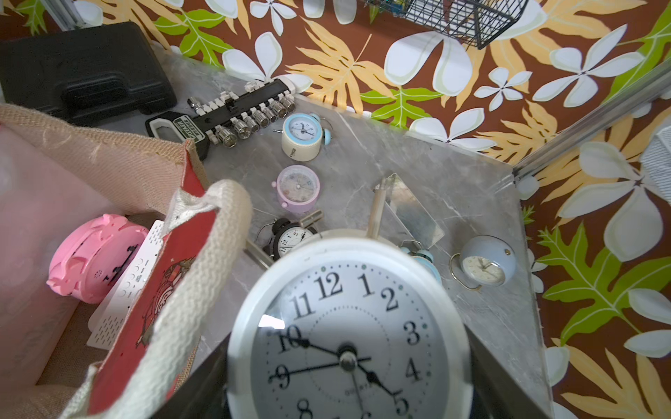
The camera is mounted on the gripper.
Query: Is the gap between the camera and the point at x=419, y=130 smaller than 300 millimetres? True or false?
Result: False
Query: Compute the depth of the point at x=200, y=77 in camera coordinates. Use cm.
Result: 55.0 centimetres
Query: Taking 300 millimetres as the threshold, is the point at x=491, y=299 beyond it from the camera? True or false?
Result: True
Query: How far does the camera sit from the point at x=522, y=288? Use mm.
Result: 500 millimetres
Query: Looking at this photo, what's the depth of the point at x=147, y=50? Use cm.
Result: 46.8 centimetres
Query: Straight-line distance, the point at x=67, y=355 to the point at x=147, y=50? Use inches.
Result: 19.8 inches
